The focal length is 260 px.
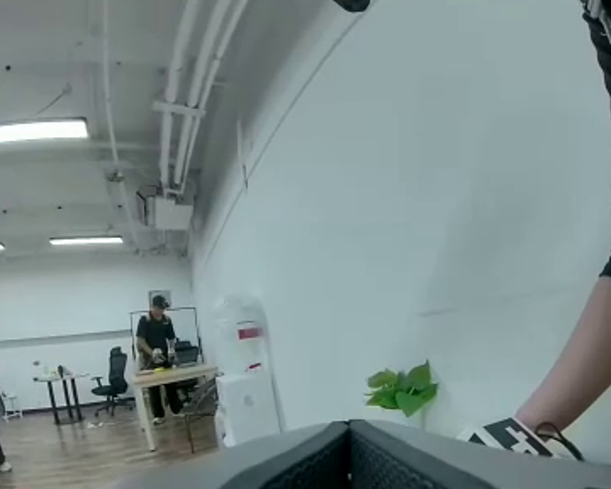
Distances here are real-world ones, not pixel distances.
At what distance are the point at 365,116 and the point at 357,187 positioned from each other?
9.46 inches

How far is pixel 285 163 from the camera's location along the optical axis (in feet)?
4.330

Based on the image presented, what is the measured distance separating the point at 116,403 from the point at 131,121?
438.4 centimetres

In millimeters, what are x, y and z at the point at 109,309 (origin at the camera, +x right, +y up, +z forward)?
(-3779, -1069, 4284)

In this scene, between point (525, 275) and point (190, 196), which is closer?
point (525, 275)

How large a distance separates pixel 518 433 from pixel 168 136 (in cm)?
268.0

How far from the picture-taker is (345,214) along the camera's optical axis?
0.876m

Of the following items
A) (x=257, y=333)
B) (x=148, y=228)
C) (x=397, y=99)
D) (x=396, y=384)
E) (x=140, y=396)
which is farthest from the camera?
(x=148, y=228)

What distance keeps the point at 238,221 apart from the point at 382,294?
1563 millimetres

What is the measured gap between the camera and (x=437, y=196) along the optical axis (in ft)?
1.868

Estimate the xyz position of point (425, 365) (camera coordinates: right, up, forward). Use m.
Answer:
(0.292, -0.292, 0.535)

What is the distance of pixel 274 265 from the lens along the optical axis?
4.563 ft

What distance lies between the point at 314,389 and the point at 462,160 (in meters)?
0.995

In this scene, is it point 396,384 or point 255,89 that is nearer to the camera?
point 396,384

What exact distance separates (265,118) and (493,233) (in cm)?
155.2

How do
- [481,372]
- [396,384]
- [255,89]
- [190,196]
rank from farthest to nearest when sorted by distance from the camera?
[190,196]
[255,89]
[396,384]
[481,372]

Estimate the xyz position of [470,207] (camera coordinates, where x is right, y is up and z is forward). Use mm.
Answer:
(349, 91, 489)

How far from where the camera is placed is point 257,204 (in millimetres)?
1666

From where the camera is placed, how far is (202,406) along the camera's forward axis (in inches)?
92.29

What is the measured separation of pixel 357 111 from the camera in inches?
33.61

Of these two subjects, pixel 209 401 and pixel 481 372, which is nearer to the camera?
pixel 481 372

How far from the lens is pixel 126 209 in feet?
11.902

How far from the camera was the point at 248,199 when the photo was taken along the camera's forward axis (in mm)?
1825
